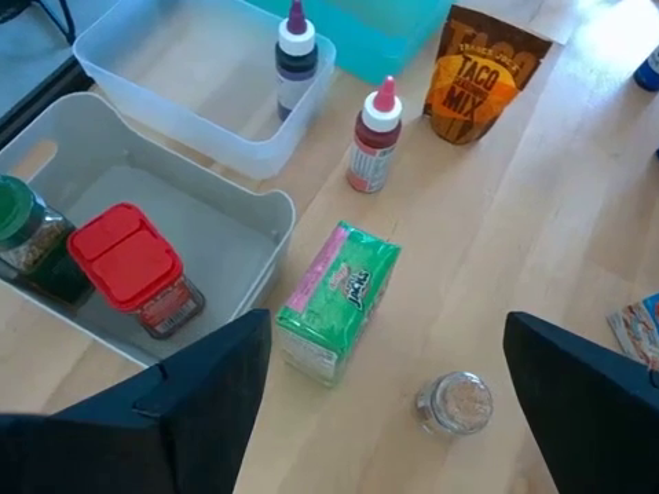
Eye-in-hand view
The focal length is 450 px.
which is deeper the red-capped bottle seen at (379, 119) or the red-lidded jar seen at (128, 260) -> The red-capped bottle
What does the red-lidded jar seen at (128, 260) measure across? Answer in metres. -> 0.045m
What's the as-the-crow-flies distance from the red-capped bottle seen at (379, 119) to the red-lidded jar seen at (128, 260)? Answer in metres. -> 0.190m
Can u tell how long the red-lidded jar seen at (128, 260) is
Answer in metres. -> 0.095m
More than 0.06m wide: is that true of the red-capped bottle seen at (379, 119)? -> No
